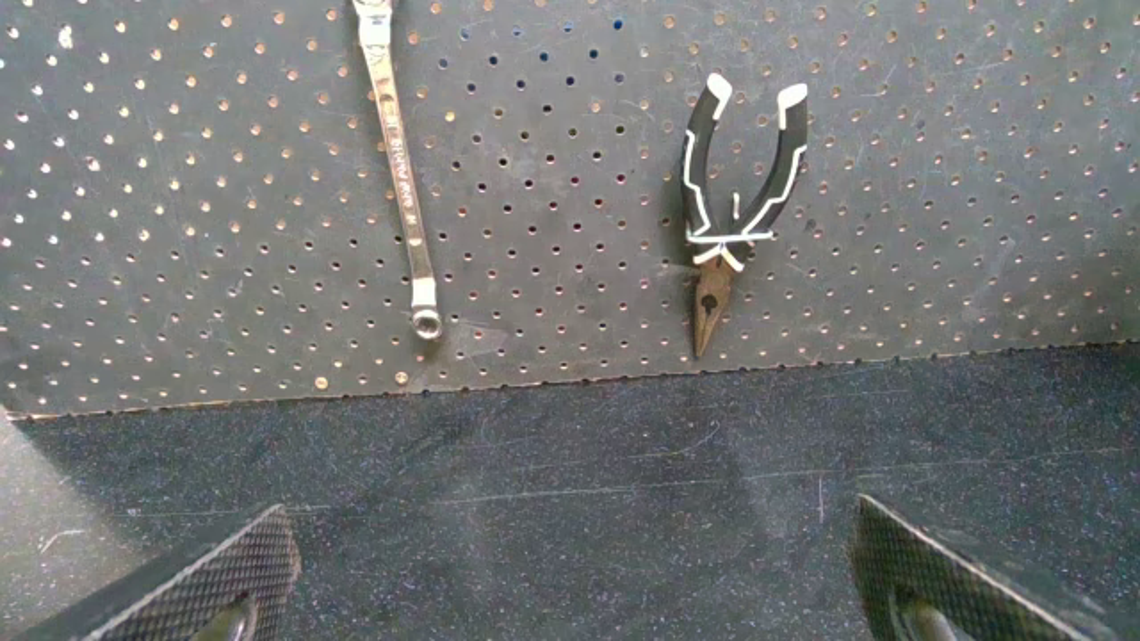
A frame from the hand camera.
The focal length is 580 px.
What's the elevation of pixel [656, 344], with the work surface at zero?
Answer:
About 2.3 cm
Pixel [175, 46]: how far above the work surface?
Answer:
About 21.1 cm
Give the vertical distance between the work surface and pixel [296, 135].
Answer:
About 16.4 cm
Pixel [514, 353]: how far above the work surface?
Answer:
About 2.3 cm
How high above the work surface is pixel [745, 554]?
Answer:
About 0.0 cm
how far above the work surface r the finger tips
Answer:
About 14.9 cm
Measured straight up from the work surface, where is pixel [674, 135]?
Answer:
About 15.1 cm
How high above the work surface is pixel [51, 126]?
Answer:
About 17.7 cm
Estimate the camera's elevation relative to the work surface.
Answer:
About 23.0 cm
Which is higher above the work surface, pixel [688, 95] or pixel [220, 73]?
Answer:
Pixel [220, 73]
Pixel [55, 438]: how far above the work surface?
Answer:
About 0.0 cm
